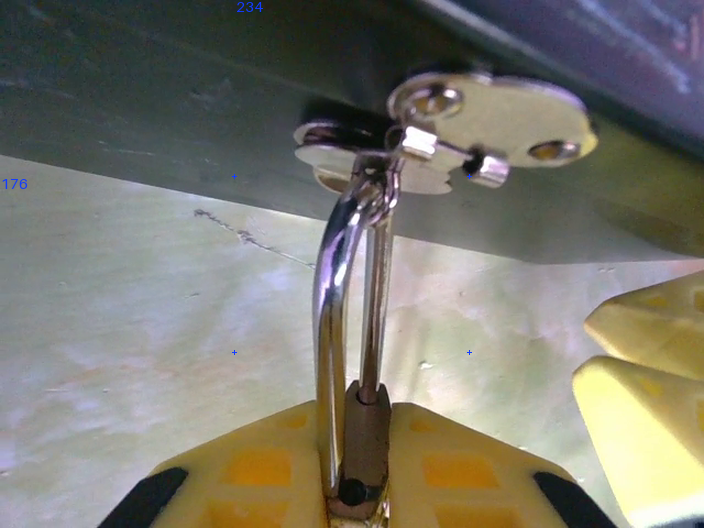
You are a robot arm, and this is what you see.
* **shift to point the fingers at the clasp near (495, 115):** 2cm to the right, then 6cm up
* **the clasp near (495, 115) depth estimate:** 5cm
